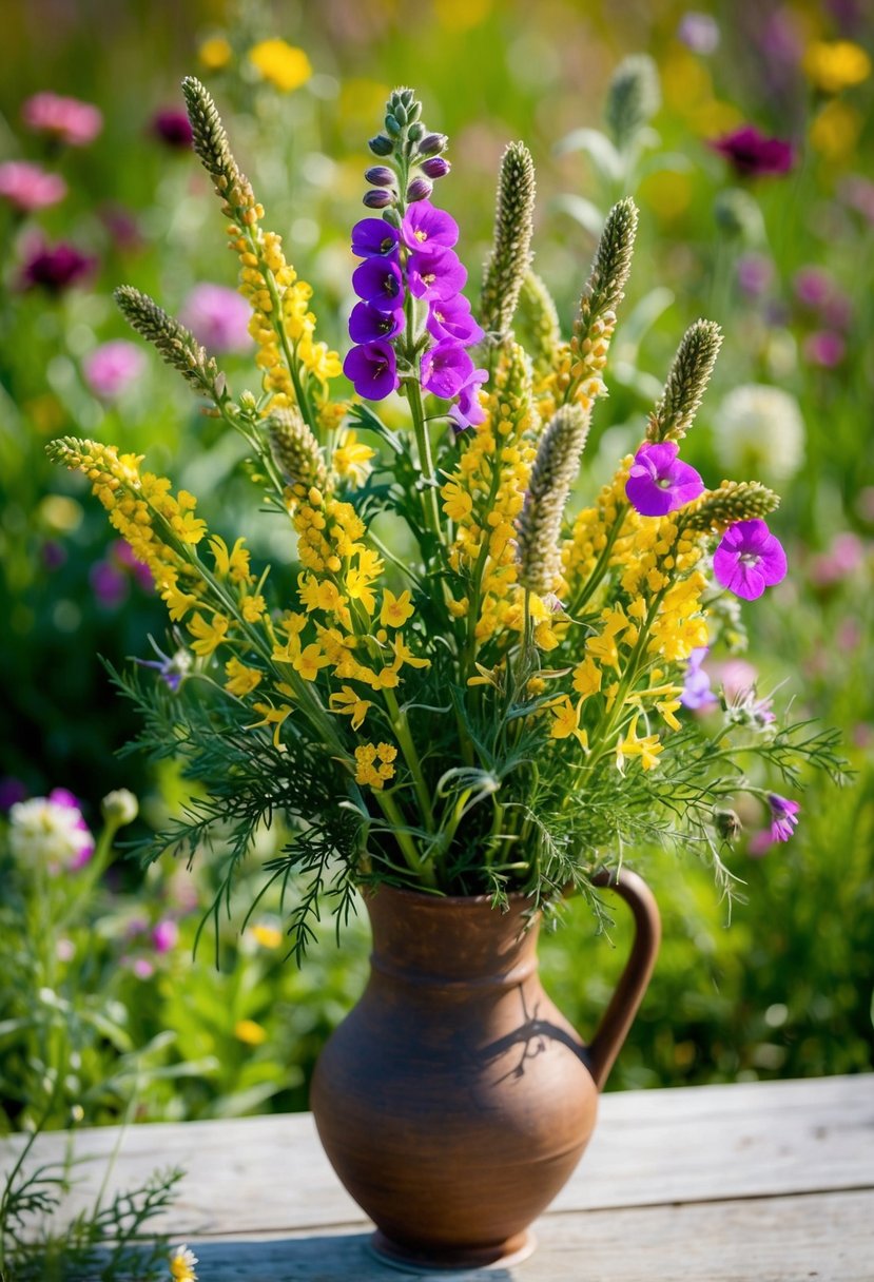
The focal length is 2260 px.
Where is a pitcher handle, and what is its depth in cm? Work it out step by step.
Location: (632, 971)
Endpoints: (601, 1088), (642, 878)
Size in pixels = √((642 - 601)² + (1088 - 878)²) = 214 px
True size ≈ 11.8 cm
Distance from the camera = focal length × true size / size in pixels = 2260 × 11.8 / 214 = 124.6 cm
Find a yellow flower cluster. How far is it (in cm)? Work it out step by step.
Location: (498, 506)
Endpoints: (487, 640), (516, 345)
Size in pixels = √((516 - 487)² + (640 - 345)²) = 296 px
True size ≈ 14.4 cm
Distance from the camera = focal length × true size / size in pixels = 2260 × 14.4 / 296 = 109.9 cm
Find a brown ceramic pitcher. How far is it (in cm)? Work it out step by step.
Location: (465, 1075)
Endpoints: (408, 1260), (519, 899)
Size in pixels = √((519 - 408)² + (1260 - 899)²) = 378 px
True size ≈ 19.8 cm
Distance from the camera = focal length × true size / size in pixels = 2260 × 19.8 / 378 = 118.4 cm
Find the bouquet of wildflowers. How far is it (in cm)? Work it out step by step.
Location: (480, 586)
Endpoints: (191, 80), (557, 894)
Size in pixels = √((557 - 191)² + (894 - 80)²) = 892 px
True size ≈ 44.5 cm
Distance from the camera = focal length × true size / size in pixels = 2260 × 44.5 / 892 = 112.7 cm
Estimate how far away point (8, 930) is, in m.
1.590
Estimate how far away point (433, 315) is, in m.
1.085
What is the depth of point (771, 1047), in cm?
177.2
